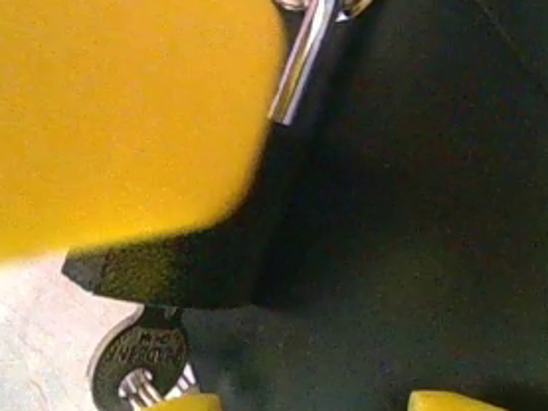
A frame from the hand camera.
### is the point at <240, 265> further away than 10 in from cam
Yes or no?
No

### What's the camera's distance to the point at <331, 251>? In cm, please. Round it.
That's 13 cm.

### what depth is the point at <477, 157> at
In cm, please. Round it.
Depth: 11 cm.

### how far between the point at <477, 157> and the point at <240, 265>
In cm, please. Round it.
About 4 cm apart.

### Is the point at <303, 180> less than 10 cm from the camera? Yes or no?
No

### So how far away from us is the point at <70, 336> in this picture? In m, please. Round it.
Around 0.40 m.

